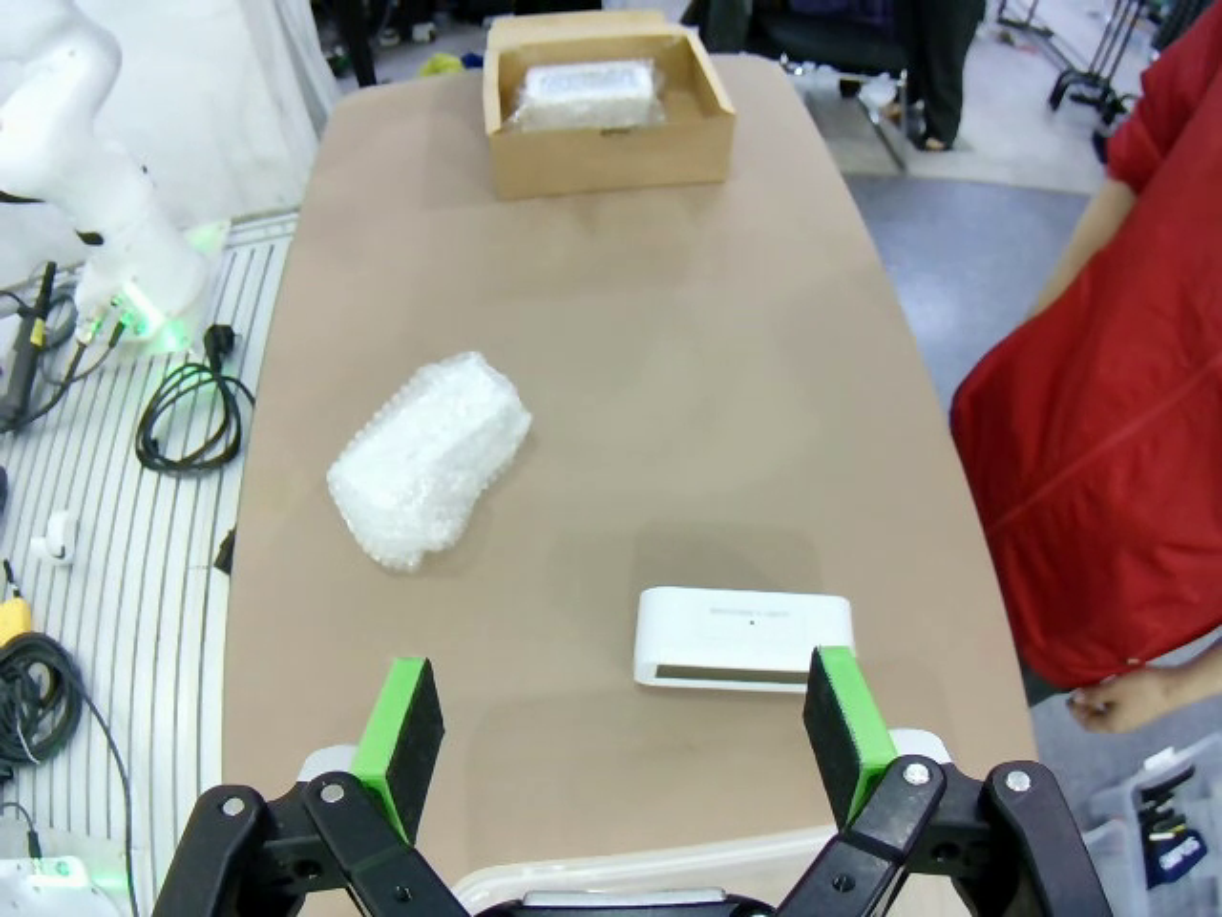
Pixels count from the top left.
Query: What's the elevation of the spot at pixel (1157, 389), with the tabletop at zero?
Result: Its height is 0.123 m.
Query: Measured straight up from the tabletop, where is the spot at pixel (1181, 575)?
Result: It's 0.046 m up.
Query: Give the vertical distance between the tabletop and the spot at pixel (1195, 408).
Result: Its height is 0.145 m.
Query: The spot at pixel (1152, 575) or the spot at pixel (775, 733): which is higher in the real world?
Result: It's the spot at pixel (1152, 575).
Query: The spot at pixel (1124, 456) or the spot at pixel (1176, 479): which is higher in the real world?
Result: It's the spot at pixel (1176, 479).
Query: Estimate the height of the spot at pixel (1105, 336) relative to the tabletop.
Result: It's 0.104 m up.
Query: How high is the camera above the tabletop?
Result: The camera is at 0.473 m.
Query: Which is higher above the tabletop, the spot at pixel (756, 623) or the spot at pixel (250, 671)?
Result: The spot at pixel (756, 623) is higher.
